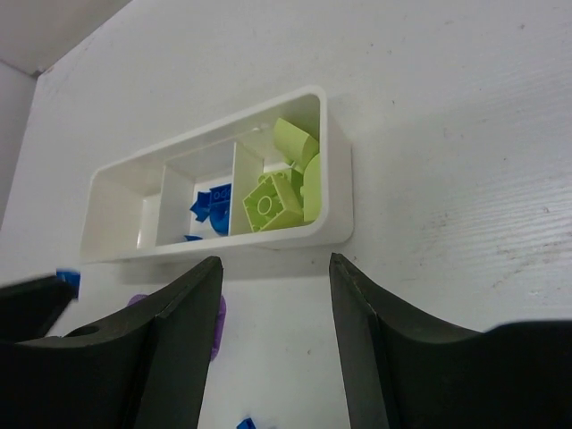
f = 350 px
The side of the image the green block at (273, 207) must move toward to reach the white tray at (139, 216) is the left.
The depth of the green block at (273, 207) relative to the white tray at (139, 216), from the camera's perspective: closer.
